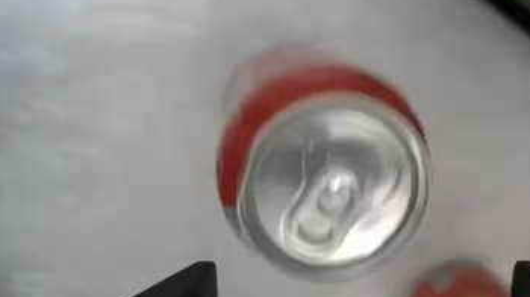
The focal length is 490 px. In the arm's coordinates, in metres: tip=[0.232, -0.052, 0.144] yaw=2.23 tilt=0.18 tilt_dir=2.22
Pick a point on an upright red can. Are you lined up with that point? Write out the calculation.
Upright red can: pixel (326, 178)
Where the gripper would land: (333, 231)
Gap right in the picture ≈ -0.003 m
Gap up in the picture ≈ 0.016 m
Picture right, in the arm's axes = (cos(yaw), sin(yaw)) = (cos(2.23), sin(2.23)) = (-0.612, 0.790)
Picture up, in the arm's axes = (-sin(yaw), cos(yaw)) = (-0.790, -0.612)
Move = gap right × picture right + gap up × picture up = -0.003 × (-0.612, 0.790) + 0.016 × (-0.790, -0.612) = (-0.011, -0.012) m
Target = tip + move = (0.232, -0.052) + (-0.011, -0.012) = (0.221, -0.064) m
Distance to move = √((-0.011)² + (-0.012)²) = 0.016 m
Lined up (within 0.02 m)? 0.016 < 0.02, so yes
